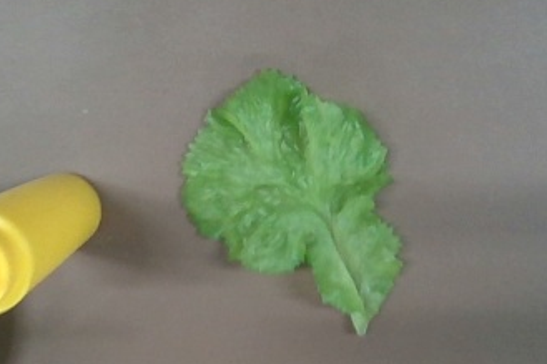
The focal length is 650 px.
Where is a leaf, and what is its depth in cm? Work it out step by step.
Pixel: (285, 165)
Opposite edges: (200, 130), (400, 247)
Size in the image = √((400 - 200)² + (247 - 130)²) = 232 px
Actual size ≈ 14.3 cm
Depth = focal length · actual size / size in the image = 650 · 14.3 / 232 = 40.1 cm
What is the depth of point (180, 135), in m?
0.398
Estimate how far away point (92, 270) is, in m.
0.419
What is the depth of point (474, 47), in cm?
38.1
